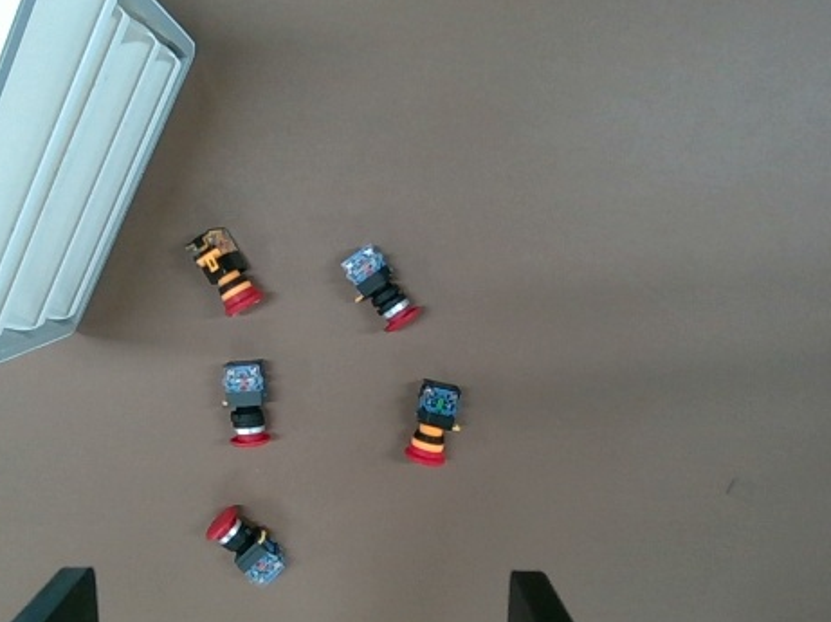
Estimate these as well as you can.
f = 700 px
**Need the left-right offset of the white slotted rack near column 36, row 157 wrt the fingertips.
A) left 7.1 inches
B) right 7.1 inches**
A

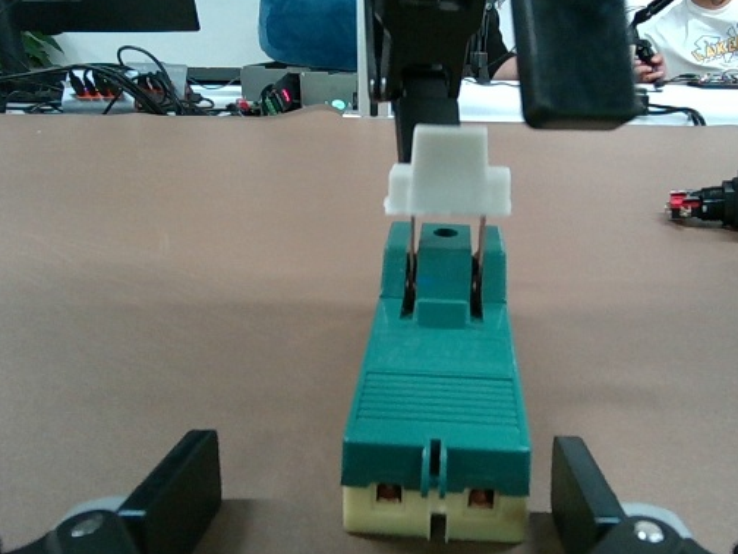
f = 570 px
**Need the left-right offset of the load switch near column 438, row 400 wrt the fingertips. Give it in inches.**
Right 0.6 inches

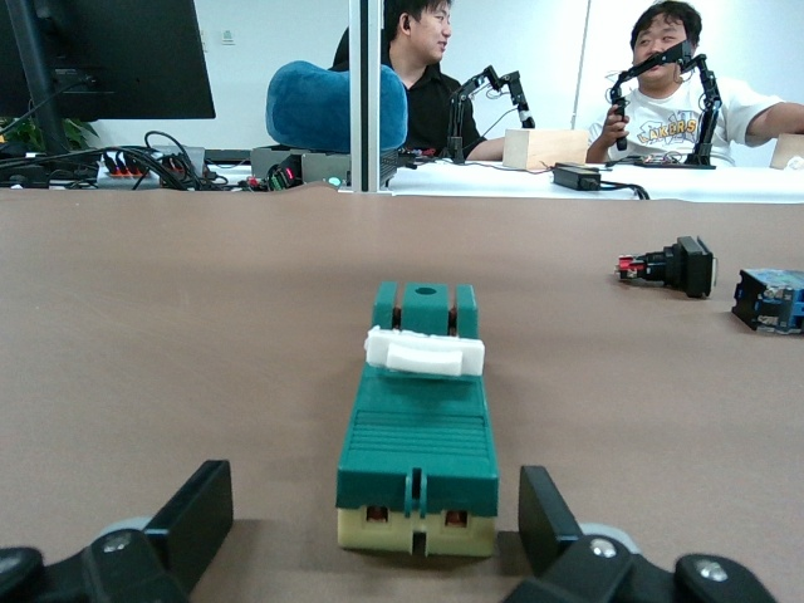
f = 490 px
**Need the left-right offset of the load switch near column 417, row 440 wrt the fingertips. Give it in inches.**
Right 0.5 inches

